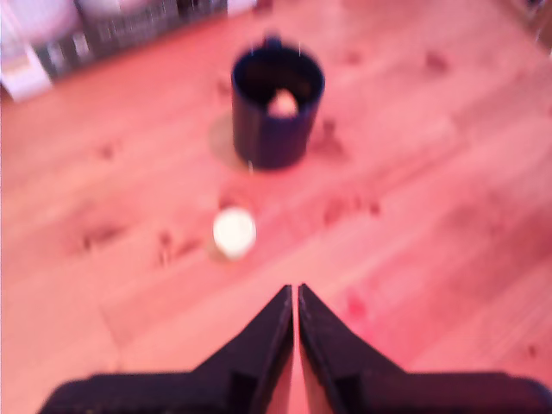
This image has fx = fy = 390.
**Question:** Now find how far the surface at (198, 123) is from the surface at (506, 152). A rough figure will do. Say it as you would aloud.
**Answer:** three hundred fifty millimetres

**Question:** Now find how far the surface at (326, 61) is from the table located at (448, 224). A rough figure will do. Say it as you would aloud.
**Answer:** two hundred forty millimetres

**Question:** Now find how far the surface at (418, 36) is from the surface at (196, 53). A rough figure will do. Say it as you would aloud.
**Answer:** two hundred eighty-six millimetres

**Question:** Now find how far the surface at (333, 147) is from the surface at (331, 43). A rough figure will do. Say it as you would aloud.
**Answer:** one hundred fifty-two millimetres

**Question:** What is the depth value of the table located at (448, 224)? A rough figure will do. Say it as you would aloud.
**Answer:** four hundred seven millimetres

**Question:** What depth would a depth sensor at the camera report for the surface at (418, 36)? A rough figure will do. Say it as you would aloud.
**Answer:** five hundred twelve millimetres

